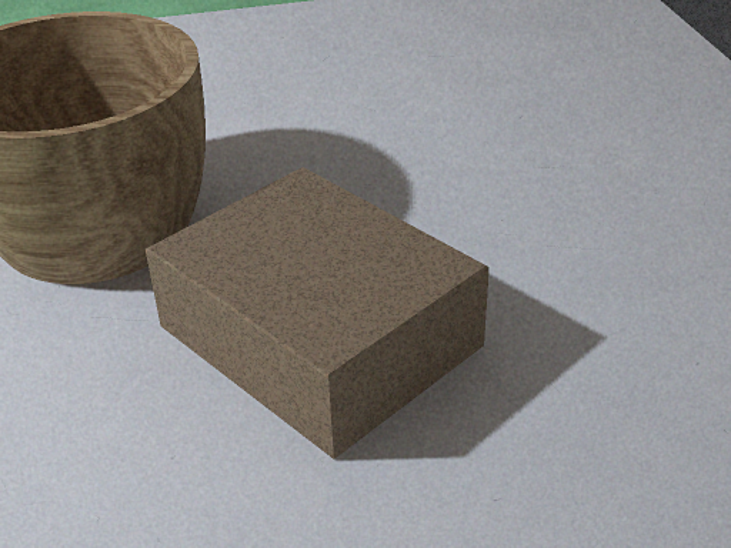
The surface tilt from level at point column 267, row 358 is 90°.
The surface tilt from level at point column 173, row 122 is 89°.
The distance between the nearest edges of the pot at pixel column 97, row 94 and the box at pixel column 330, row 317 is 2.6 cm.
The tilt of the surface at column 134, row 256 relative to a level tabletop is 68°.
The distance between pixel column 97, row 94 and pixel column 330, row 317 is 20.6 cm.
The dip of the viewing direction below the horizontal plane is 38°.
